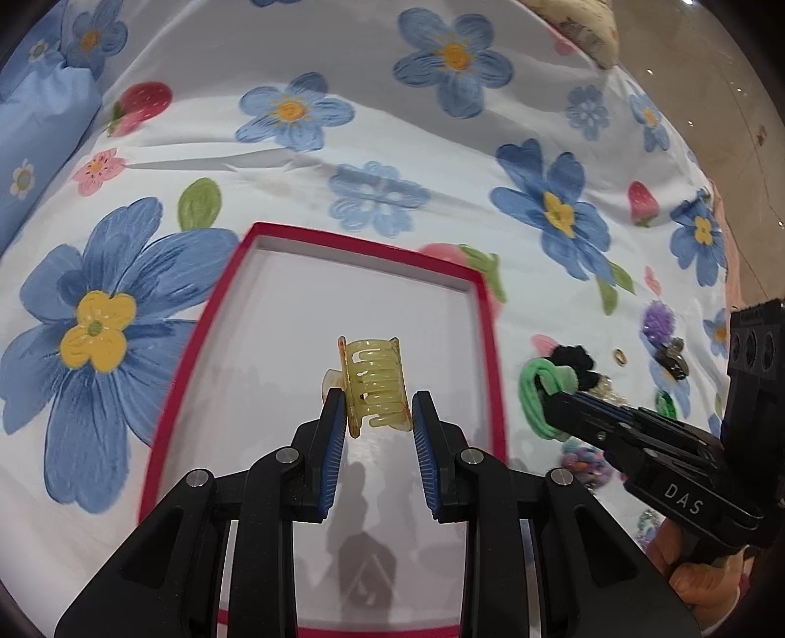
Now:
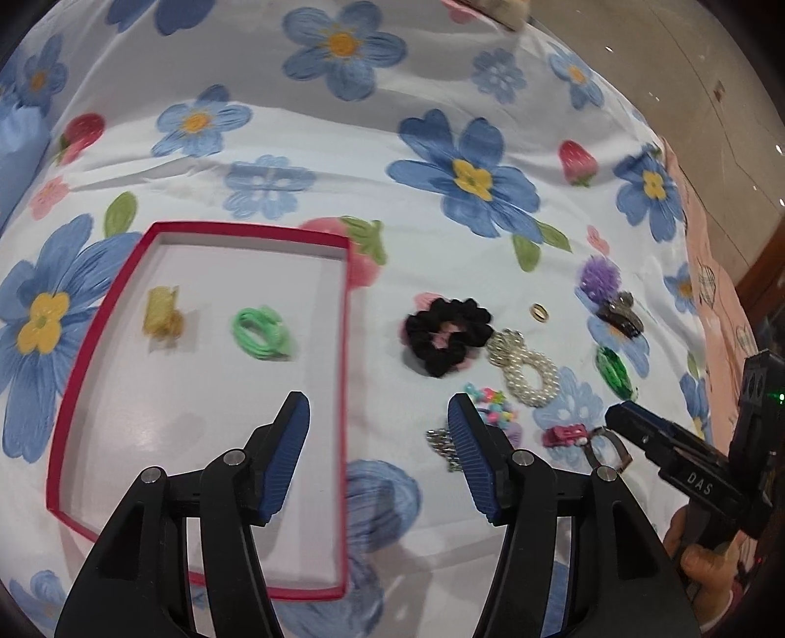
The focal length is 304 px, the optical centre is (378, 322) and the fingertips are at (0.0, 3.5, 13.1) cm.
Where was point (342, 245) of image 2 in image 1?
[472, 279]
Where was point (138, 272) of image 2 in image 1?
[236, 281]
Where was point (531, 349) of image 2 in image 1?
[616, 393]
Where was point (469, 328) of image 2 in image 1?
[582, 375]
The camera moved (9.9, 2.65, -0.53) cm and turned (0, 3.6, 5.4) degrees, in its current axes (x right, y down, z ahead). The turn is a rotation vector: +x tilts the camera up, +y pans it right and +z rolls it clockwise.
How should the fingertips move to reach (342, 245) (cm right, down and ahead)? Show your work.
In image 1: (472, 279)
Lens distortion: small
With the camera's turn undone = (472, 279) rotated by (0, -3.6, -5.4) degrees = (447, 272)
Disparity in x = 447 - 342 = 105 px
Pixels from centre = 447 - 378 = 69 px
Depth = (focal length × move right - pixels from centre × move ahead) / disparity = (304 × 9.9 - 69 × (-0.53)) / 105 = (3009.6 - (-36.57)) / 105 = 3046.17 / 105 = 29.0 cm
Right of the camera ≈ -3.5 cm
Down from the camera ≈ -7.6 cm
From the fingertips = (right, down, depth) - fingertips = (-3.5, -7.6, 29.0) - (0.0, 3.5, 13.1) = (-3.5, -11.1, 15.9) cm
Between the fingers? no
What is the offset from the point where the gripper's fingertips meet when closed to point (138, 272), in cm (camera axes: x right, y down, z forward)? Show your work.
In image 1: (236, 281)
Lens distortion: too large to triangulate
Estimated depth ≈ 21.9 cm
Right of the camera ≈ -22.9 cm
Down from the camera ≈ -4.8 cm
From the fingertips = (right, down, depth) - fingertips = (-22.9, -4.8, 21.9) - (0.0, 3.5, 13.1) = (-22.9, -8.3, 8.8) cm
Between the fingers? no
